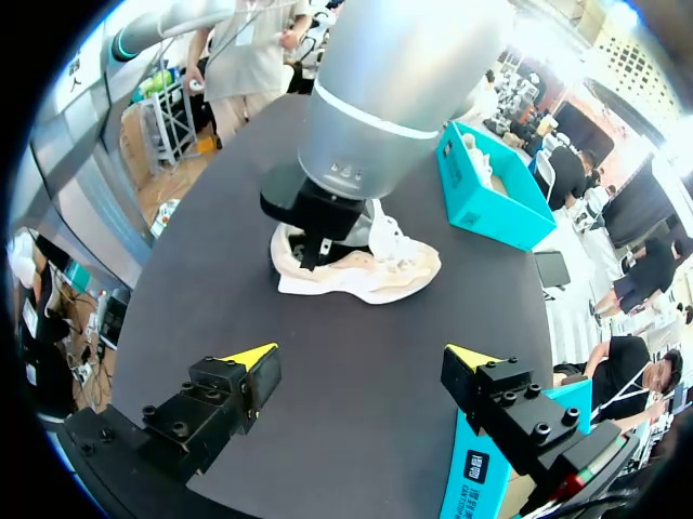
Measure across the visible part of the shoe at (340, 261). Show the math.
Physical size ≈ 22.3 cm
Edge pixels: (281, 277), (417, 242)
Size in the image = √((417 − 281)² + (277 − 242)²) = 140 px
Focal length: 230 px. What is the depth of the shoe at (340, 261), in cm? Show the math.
Depth = focal length × physical size ÷ size in the image = 230 × 22.3 ÷ 140 = 36.6 cm
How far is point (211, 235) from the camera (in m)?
0.374
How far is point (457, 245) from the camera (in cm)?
49.8
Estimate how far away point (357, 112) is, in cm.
11.0
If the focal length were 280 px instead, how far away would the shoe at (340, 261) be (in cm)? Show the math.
Depth = focal length × physical size ÷ size in the image = 280 × 22.3 ÷ 140 = 44.6 cm
